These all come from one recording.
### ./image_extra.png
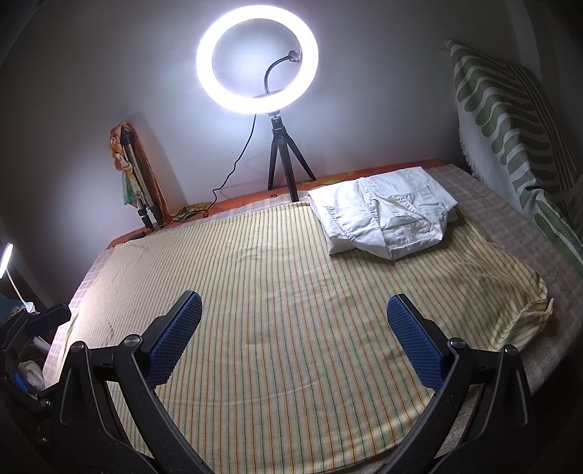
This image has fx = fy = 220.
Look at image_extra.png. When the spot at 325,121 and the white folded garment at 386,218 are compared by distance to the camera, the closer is the white folded garment at 386,218.
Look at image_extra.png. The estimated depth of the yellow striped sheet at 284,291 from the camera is 31.1 centimeters.
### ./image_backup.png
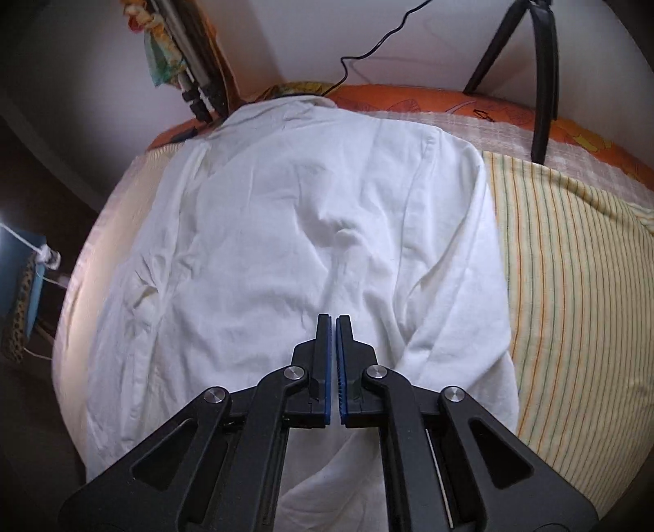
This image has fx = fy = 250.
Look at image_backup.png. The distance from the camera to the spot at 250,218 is 19.4 centimeters.
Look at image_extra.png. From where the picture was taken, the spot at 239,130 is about 51.5 centimeters away.
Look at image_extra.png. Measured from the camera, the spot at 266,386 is 20.2 centimeters away.
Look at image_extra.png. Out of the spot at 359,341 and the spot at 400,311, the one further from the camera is the spot at 359,341.
